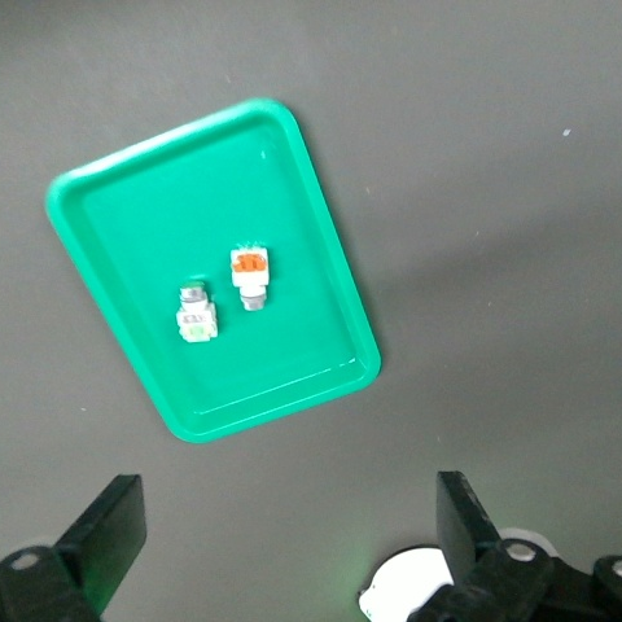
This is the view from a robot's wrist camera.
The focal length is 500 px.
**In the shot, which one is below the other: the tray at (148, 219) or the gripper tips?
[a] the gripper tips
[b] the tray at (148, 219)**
a

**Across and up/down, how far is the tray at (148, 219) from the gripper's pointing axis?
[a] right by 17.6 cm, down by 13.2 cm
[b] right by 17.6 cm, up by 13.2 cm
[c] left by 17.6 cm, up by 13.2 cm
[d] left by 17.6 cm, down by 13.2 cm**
c

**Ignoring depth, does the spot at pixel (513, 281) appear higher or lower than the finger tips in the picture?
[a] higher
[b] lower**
a

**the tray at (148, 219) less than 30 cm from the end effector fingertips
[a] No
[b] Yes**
a

